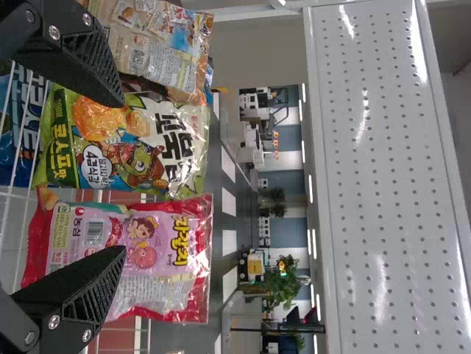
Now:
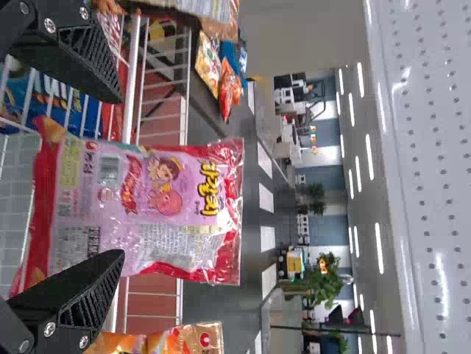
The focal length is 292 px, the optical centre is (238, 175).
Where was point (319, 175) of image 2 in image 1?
[280, 179]
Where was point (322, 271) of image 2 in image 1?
[282, 273]
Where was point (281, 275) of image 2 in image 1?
[242, 278]
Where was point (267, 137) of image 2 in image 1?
[231, 142]
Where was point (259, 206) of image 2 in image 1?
[221, 211]
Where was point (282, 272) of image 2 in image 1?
[243, 275]
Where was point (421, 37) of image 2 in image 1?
[354, 117]
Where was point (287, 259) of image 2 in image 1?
[248, 263]
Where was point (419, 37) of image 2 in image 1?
[353, 117]
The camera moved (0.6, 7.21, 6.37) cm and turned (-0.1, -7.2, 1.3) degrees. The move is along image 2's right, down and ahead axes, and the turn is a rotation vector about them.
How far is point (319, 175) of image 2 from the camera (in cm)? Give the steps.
Same point in image 1: (280, 179)
Lens distortion: small
Without the rotation = (280, 179) rotated by (0.1, 7.2, -1.3) degrees = (318, 177)
Shift in y = 177 - 175 = 2 px, too small to triangulate
Estimated depth ≈ 906.1 cm
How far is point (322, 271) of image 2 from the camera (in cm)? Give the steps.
Same point in image 1: (282, 273)
Lens distortion: small
Without the rotation = (282, 273) rotated by (0.1, 7.2, -1.3) degrees = (323, 274)
Shift in y = 274 - 271 = 3 px, too small to triangulate
Estimated depth ≈ 724.4 cm
